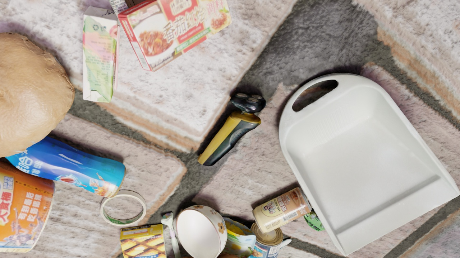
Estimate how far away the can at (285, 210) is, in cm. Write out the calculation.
Endpoints: (255, 222), (306, 197)
True size ≈ 12.1 cm
Apparent size = √((306 − 255)² + (222 − 197)²) = 57 px
Focal length ≈ 330 px
Distance from the camera = focal length × true size / apparent size = 330 × 12.1 / 57 = 70.1 cm
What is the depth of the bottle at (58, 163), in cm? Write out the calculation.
Endpoints: (6, 157), (118, 191)
True size ≈ 18.9 cm
Apparent size = √((118 − 6)² + (191 − 157)²) = 117 px
Distance from the camera = focal length × true size / apparent size = 330 × 18.9 / 117 = 53.3 cm
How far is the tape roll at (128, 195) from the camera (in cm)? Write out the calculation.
Endpoints: (100, 208), (146, 208)
True size ≈ 9.1 cm
Apparent size = 146 − 100 = 46 px
Distance from the camera = focal length × true size / apparent size = 330 × 9.1 / 46 = 65.3 cm
